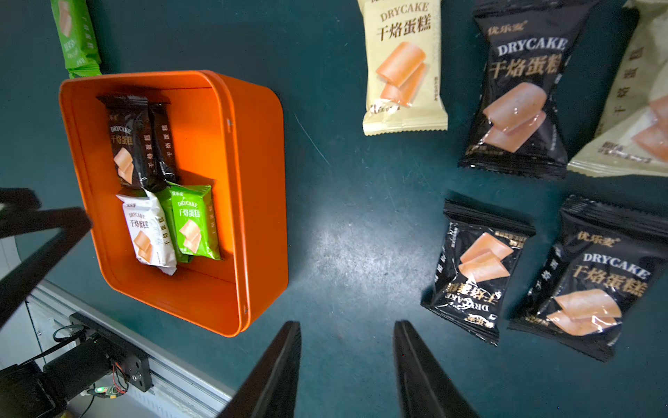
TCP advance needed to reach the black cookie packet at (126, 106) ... 17.3 cm.
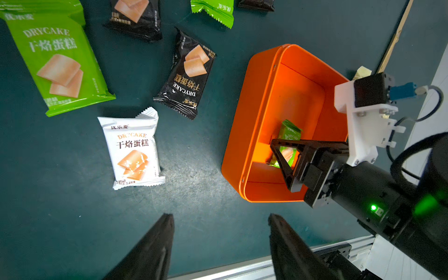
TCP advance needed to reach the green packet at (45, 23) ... 8.2 cm.
